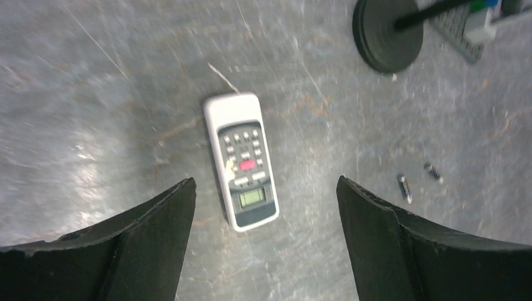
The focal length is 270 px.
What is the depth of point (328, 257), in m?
0.342
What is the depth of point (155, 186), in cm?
24.6
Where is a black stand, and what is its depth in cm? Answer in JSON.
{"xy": [388, 20], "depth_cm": 33.3}
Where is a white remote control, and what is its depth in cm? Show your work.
Position in the image: (233, 114)
Edge pixels: (229, 94), (255, 226)
Span in pixels = sqrt((255 - 229)^2 + (226 - 94)^2) = 135 px
Physical span: about 13.4 cm
Depth = focal length * physical span / span in pixels = 270 * 13.4 / 135 = 26.8 cm
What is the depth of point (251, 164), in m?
0.265
